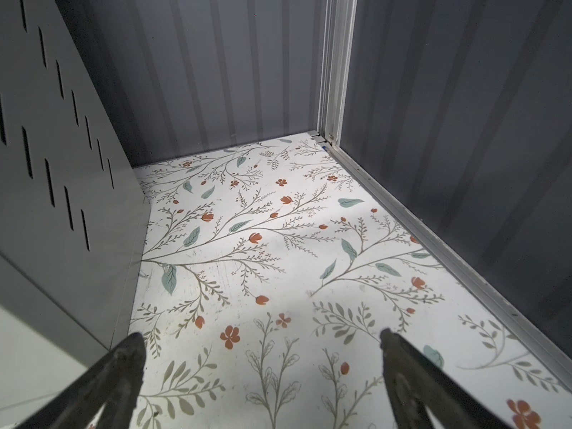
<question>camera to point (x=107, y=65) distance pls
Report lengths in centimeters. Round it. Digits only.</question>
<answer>34</answer>
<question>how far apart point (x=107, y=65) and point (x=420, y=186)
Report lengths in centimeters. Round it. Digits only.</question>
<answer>49</answer>
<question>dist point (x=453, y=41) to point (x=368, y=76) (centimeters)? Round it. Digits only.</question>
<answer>14</answer>
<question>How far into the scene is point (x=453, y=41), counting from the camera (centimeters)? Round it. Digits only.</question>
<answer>26</answer>
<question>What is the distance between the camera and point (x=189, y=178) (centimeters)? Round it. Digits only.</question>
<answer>37</answer>
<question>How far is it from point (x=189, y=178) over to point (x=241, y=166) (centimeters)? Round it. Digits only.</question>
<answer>9</answer>
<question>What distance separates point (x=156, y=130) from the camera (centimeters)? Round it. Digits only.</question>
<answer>42</answer>
